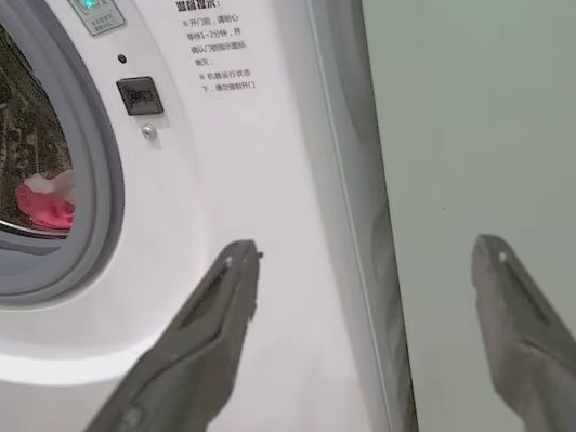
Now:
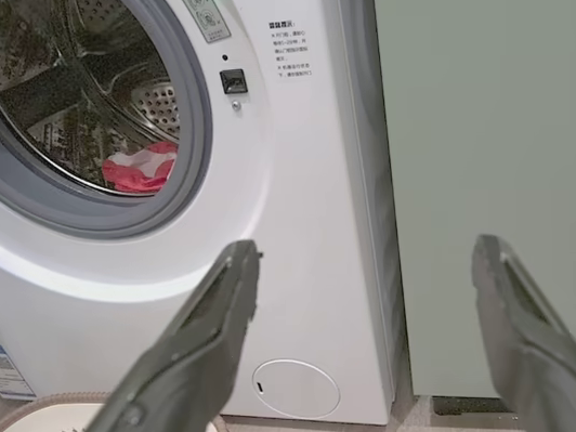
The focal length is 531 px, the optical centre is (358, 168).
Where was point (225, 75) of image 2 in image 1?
[126, 86]
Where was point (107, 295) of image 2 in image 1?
[19, 372]
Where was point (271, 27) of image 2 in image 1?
[181, 10]
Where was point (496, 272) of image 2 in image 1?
on the gripper
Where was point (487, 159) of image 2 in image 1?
[544, 215]
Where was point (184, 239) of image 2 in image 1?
[107, 309]
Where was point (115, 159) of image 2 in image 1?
[31, 184]
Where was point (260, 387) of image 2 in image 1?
out of view
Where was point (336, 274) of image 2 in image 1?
[315, 364]
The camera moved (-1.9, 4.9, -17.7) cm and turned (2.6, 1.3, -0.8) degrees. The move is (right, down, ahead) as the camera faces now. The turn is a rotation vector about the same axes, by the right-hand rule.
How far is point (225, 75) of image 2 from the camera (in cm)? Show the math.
Same point in image 1: (126, 86)
Lens distortion: small
With the camera's turn undone = (126, 86) rotated by (-2.6, -1.3, 0.8) degrees = (114, 106)
Parallax in x = 114 − 225 = -111 px
Pixels from centre = 114 − 358 = -244 px
Depth = (focal length × move right − pixels from centre × move ahead) ÷ parallax = (531 × (-1.9) − (-244) × (-17.7)) ÷ (-111) = (-1008.9 − 4318.8) ÷ (-111) = -5327.7 ÷ (-111) = 48.0 cm
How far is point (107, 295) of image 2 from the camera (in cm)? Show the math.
Same point in image 1: (19, 372)
Lens distortion: too large to triangulate
Depth ≈ 63.1 cm
